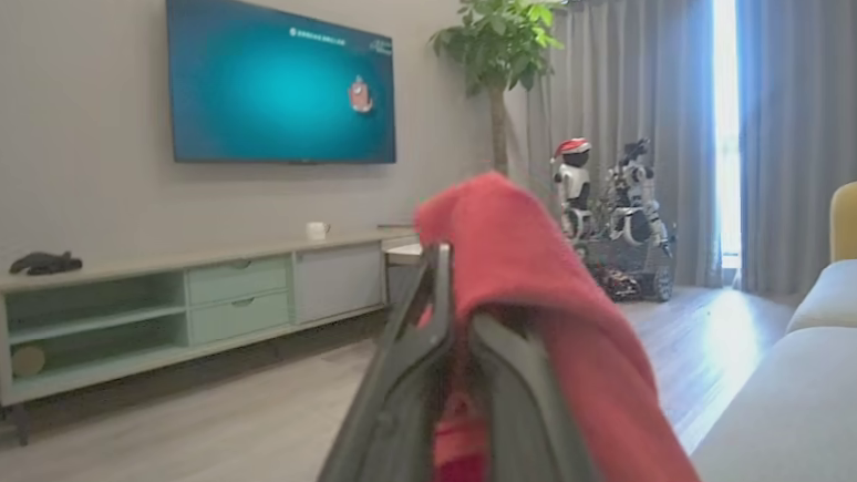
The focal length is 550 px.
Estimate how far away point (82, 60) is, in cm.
199.0
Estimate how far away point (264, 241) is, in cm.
240.8
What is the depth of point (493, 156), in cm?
392.0
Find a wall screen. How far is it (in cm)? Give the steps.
Position in the image: (279, 78)
Edges: (280, 162), (281, 11)
Span in pixels = √((281 − 280)² + (162 − 11)²) = 151 px
Actual span ≈ 70.5 cm
Depth = focal length × actual span ÷ span in pixels = 550 × 70.5 ÷ 151 = 256.8 cm
